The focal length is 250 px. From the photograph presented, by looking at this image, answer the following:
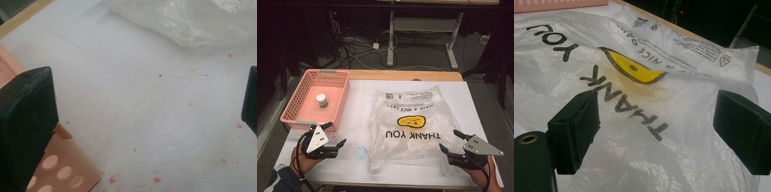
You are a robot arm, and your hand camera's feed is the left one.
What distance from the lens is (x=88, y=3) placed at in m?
0.367

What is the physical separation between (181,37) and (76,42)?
0.429 feet

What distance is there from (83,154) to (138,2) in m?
0.206

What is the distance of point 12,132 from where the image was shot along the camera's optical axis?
0.071 meters

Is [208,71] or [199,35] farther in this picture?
[199,35]

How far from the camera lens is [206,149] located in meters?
0.171

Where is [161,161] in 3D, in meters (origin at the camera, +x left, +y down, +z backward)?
(-0.024, 0.046, -0.176)

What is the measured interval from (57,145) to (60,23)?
260 millimetres

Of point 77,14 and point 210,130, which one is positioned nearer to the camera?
point 210,130

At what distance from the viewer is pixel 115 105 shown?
224 mm

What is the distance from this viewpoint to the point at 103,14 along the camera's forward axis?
1.094 ft

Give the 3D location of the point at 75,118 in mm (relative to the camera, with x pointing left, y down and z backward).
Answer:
(48, 21, -229)

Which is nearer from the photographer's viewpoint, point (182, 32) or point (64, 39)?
point (182, 32)

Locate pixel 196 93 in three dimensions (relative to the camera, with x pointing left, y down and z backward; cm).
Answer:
(-5.6, -0.2, -20.3)

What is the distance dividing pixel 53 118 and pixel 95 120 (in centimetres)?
12.0

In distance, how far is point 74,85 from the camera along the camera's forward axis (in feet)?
0.852

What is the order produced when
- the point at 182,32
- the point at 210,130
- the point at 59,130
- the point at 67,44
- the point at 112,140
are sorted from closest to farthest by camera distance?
the point at 59,130 → the point at 210,130 → the point at 112,140 → the point at 182,32 → the point at 67,44

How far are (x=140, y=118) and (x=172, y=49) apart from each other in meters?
0.083

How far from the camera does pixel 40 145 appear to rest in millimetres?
89

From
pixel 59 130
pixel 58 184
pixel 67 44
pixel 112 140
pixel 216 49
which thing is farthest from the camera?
pixel 67 44

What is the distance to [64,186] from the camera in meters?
0.158

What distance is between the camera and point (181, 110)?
0.647 feet

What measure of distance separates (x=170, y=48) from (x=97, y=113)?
9.6 centimetres
